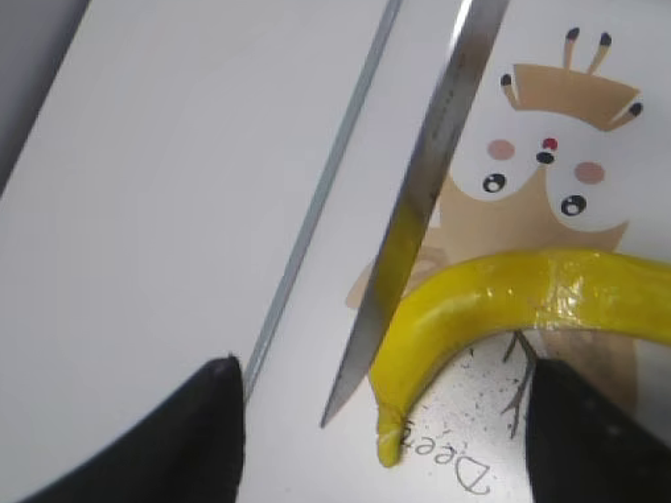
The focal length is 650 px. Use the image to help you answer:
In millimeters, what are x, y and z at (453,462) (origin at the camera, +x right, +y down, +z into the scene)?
(54, 96, 296)

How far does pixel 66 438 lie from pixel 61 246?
115mm

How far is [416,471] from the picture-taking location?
0.302 m

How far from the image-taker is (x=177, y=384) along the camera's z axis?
0.365 m

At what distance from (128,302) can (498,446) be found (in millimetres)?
223

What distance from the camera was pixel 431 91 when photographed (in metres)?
0.332

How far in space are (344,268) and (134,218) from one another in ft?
0.465

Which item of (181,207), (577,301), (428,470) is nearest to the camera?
(577,301)

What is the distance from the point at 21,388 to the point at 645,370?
1.141 ft

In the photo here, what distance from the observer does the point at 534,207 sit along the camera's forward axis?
301 mm

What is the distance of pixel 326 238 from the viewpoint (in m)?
0.341

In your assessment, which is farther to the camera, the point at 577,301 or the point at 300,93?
the point at 300,93

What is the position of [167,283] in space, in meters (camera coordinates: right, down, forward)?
(-0.096, 0.018, 0.379)

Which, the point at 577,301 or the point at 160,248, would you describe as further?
the point at 160,248

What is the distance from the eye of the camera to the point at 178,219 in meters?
0.383

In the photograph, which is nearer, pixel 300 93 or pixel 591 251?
pixel 591 251

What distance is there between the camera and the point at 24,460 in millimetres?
396

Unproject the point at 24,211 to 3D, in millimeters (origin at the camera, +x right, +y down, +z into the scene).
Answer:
(-198, -26, 430)

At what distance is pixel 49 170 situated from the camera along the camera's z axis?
428 mm

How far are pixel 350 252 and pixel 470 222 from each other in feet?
0.209

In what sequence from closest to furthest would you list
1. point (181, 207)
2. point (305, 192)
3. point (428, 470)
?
point (428, 470) → point (305, 192) → point (181, 207)

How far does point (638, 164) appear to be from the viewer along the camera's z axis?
287 millimetres

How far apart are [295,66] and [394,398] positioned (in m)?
0.196
